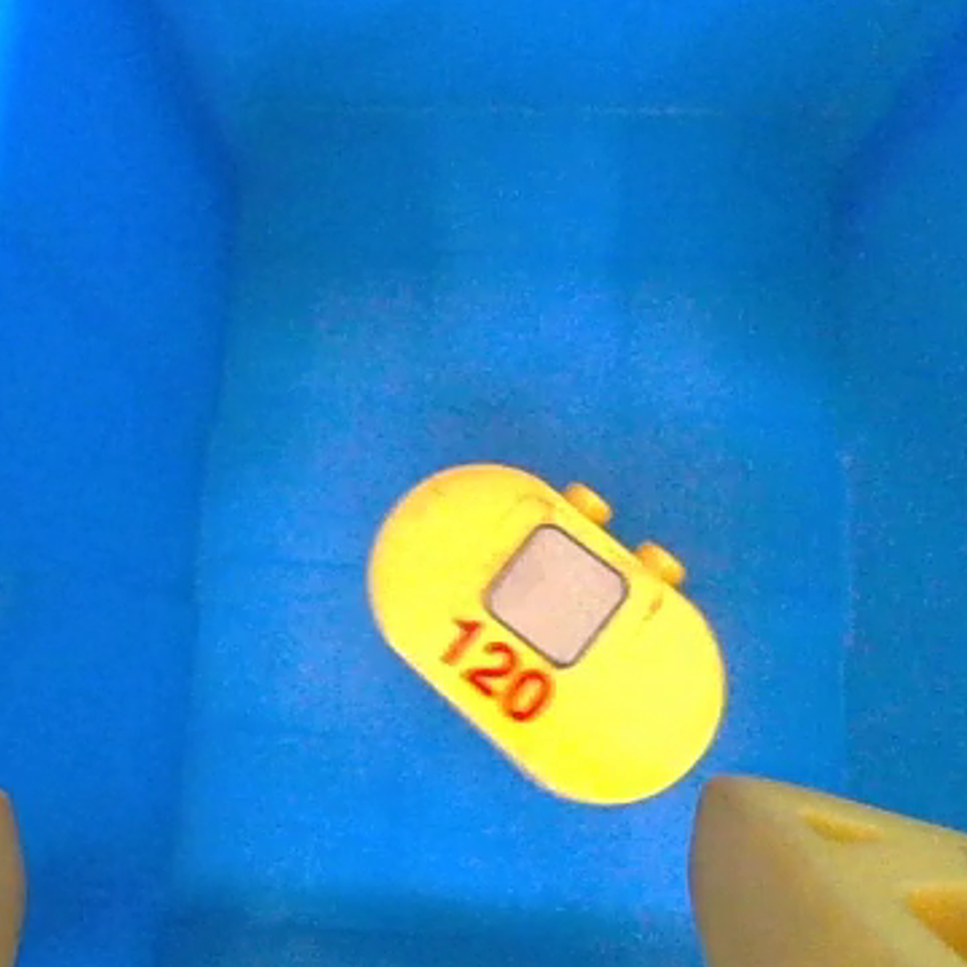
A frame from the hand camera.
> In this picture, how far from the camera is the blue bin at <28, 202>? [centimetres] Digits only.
13.2
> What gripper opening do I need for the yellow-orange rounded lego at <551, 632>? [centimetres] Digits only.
3.8
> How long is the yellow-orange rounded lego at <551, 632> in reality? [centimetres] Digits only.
6.3
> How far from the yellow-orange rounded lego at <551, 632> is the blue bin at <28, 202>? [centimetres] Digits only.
10.4
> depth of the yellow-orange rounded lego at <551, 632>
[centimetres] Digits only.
17.1
